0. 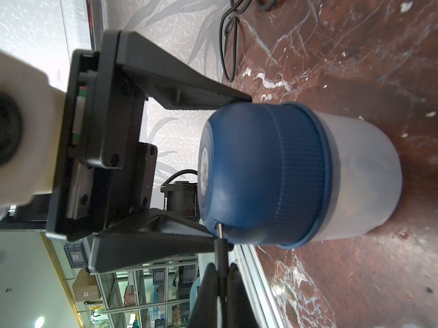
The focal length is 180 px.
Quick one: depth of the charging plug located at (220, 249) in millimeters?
~88 mm

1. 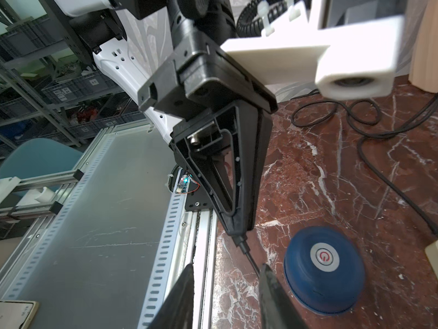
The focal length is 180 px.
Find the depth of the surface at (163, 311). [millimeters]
~65 mm

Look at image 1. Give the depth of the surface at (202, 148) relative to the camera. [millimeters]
~139 mm

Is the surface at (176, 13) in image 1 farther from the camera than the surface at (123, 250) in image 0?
yep

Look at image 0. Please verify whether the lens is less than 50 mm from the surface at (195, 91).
nope

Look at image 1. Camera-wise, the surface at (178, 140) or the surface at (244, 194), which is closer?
the surface at (244, 194)

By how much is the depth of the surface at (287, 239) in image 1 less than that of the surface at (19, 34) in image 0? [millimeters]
145 mm

